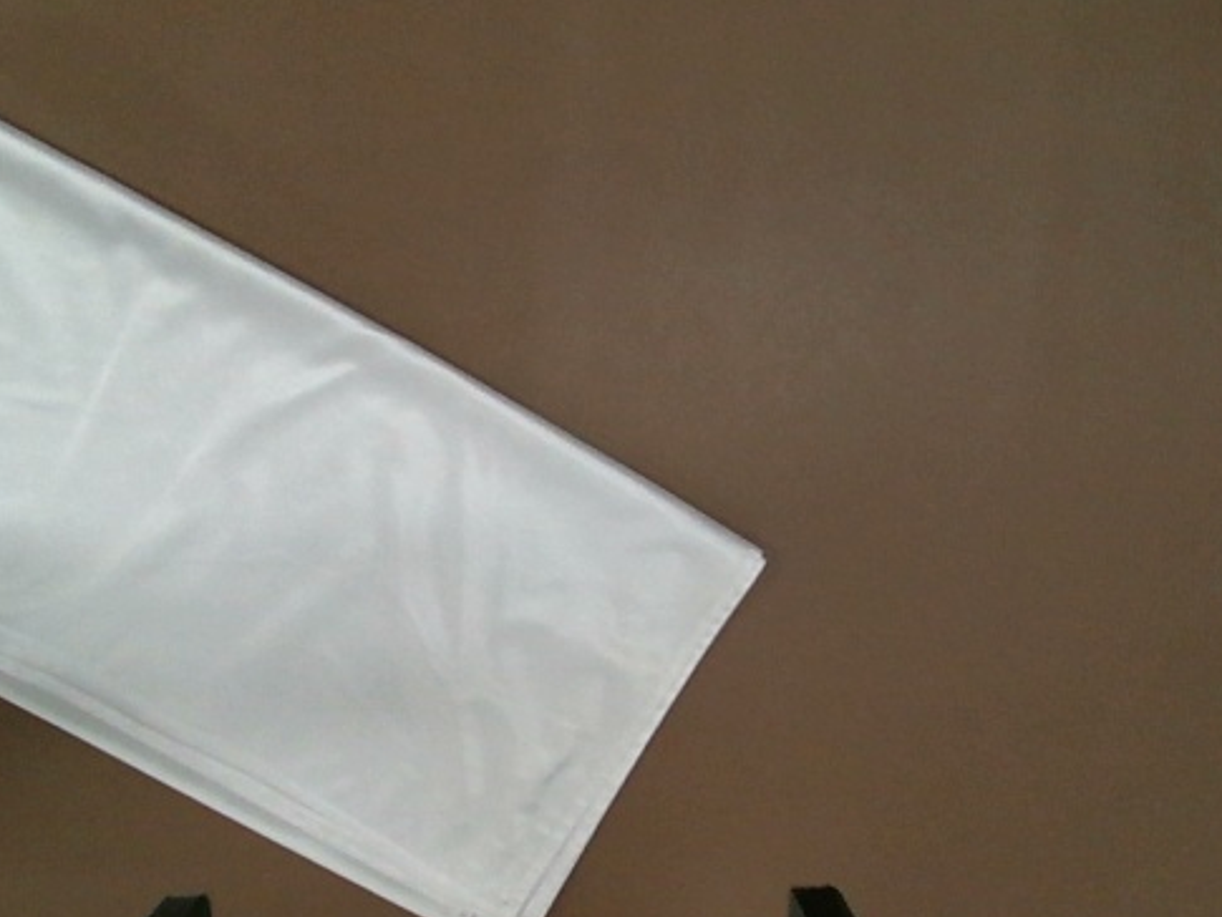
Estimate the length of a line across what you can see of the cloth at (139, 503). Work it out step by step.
True size ≈ 35.8 cm
Edge pixels: (29, 708), (267, 267)
Apparent size = sqrt((267 - 29)^2 + (708 - 267)^2) = 501 px
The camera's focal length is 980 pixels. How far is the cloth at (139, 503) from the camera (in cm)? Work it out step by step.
Distance from the camera = focal length * true size / apparent size = 980 * 35.8 / 501 = 70.0 cm
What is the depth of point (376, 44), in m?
0.631
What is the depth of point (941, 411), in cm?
65.3
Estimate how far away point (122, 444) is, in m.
0.670
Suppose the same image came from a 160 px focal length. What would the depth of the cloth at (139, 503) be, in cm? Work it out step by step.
Distance from the camera = focal length * true size / apparent size = 160 * 35.8 / 501 = 11.4 cm
